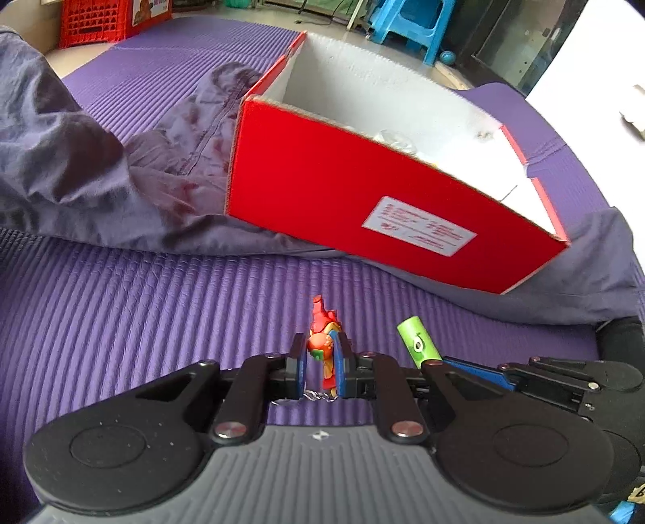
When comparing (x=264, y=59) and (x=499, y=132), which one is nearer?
(x=499, y=132)

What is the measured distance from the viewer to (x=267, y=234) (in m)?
0.23

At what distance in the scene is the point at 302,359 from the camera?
107 mm

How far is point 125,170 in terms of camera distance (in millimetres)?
165

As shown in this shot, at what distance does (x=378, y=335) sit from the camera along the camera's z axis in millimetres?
223

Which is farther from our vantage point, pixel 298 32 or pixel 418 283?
pixel 298 32

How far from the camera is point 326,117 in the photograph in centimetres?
34.6

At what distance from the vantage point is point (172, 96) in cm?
32.4

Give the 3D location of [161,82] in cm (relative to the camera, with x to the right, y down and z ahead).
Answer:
(-23.6, -27.5, 33.9)

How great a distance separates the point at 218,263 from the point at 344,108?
25.0 cm

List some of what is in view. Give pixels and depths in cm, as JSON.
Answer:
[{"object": "ribbed purple mat", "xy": [141, 306], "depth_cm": 17.5}, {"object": "small red dragon keychain", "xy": [323, 343], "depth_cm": 14.3}, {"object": "green cylinder", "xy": [417, 343], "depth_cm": 18.0}]

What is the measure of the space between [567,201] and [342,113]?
21.47 inches

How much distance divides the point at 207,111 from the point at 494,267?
13.46 inches

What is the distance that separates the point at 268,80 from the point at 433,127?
9.92 inches

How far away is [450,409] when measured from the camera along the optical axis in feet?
0.21

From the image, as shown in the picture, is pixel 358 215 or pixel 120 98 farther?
pixel 120 98

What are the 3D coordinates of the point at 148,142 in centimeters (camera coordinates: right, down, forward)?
(-16.6, -12.2, 23.8)

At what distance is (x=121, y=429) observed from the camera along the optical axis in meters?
0.05
